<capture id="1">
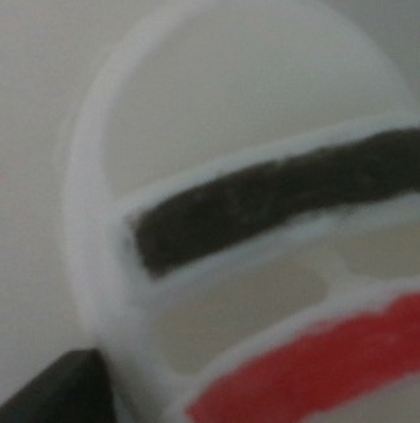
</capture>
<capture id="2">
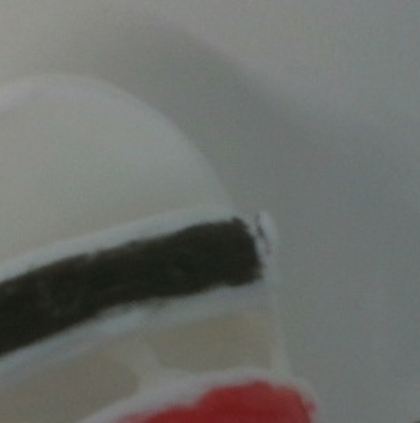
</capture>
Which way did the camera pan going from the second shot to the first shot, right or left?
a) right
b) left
b
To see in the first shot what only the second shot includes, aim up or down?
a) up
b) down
a
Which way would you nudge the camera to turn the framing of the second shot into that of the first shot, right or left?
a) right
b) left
b
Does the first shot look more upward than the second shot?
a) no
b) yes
a
